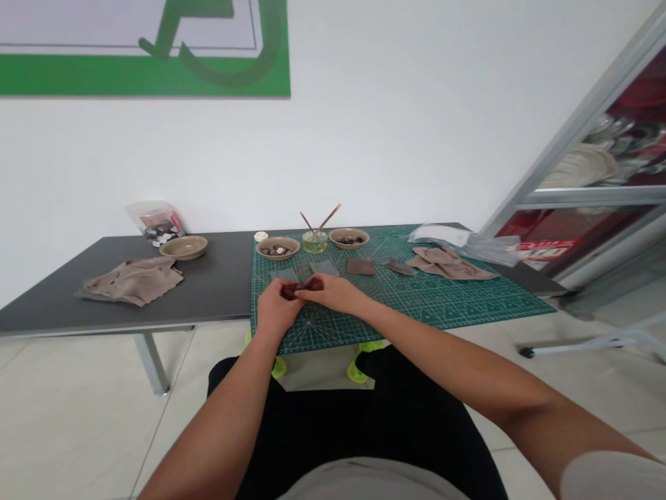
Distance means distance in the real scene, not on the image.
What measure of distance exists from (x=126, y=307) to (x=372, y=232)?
2.326ft

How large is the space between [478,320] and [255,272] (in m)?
0.480

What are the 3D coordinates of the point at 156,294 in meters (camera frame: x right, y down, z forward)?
(-0.377, 0.126, 0.421)

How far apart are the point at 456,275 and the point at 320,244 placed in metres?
0.340

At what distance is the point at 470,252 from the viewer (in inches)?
23.17

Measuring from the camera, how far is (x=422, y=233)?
68.7 cm

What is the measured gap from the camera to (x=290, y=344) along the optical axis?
0.383 metres

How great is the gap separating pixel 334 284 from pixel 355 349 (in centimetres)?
85.9

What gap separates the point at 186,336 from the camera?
105.0 centimetres

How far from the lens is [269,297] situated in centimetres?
36.3

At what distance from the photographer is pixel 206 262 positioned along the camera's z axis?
22.34 inches

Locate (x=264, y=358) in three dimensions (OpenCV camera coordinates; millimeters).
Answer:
(-104, 218, 315)

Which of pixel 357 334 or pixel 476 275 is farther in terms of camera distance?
pixel 476 275

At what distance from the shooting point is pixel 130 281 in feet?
1.394

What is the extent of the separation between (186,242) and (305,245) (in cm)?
32.1

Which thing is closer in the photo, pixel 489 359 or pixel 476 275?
pixel 489 359

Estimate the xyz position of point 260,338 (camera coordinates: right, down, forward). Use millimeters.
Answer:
(-115, 185, 329)

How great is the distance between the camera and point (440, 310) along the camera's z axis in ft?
1.506

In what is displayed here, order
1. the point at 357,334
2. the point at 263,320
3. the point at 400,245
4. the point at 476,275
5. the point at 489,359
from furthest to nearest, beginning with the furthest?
1. the point at 400,245
2. the point at 476,275
3. the point at 357,334
4. the point at 263,320
5. the point at 489,359

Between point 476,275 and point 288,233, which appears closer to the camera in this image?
point 476,275

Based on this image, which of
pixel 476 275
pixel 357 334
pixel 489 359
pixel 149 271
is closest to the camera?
pixel 489 359

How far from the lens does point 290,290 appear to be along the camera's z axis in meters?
0.420

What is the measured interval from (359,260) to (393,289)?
5.09 inches
